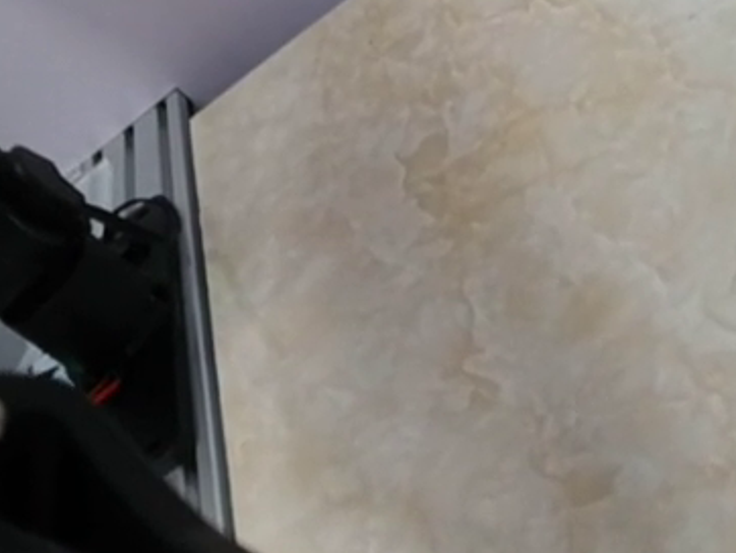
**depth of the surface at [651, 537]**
It's roughly 303 mm from the lens.

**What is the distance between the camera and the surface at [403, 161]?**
It's roughly 489 mm from the lens.

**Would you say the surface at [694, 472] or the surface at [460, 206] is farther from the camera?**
The surface at [460, 206] lies farther out.

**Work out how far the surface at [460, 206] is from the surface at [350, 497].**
Best guess: 136 mm.

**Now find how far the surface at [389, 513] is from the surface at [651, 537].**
Looks like 103 mm.

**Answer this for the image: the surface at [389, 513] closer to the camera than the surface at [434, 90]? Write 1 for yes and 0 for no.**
1

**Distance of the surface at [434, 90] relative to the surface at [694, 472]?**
Straight line: 260 mm.

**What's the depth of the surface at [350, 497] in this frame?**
Roughly 385 mm from the viewpoint.

